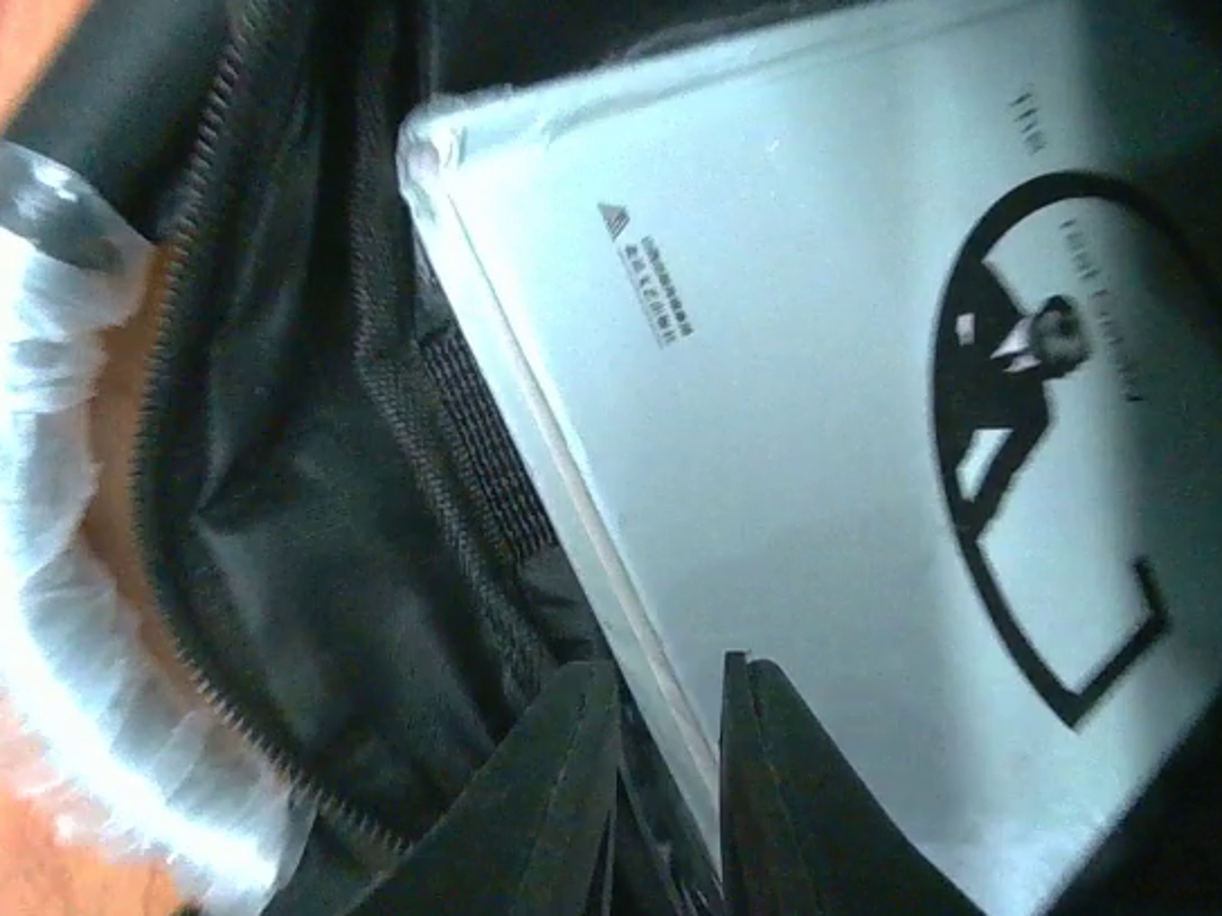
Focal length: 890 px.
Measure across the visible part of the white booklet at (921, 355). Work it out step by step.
Real span ≈ 15.5 cm
Edges: (766, 28), (1133, 801)
Apparent span = √((1133 - 766)² + (801 - 28)²) = 856 px
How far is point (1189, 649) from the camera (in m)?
0.178
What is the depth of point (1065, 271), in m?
0.168
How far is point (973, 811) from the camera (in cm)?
14.4
